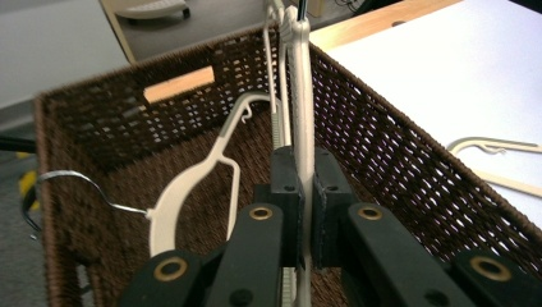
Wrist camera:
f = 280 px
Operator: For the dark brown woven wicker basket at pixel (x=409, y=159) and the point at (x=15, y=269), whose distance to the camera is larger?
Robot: The point at (x=15, y=269).
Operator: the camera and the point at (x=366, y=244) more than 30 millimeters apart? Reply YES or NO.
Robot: YES.
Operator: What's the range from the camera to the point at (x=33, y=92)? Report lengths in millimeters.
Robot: About 1209 millimeters.
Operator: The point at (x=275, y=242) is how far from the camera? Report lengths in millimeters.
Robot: About 63 millimeters.
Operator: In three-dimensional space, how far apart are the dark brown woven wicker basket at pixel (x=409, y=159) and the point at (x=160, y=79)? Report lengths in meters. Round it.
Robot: About 0.25 meters.
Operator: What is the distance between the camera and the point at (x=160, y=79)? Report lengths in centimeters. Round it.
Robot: About 29 centimeters.
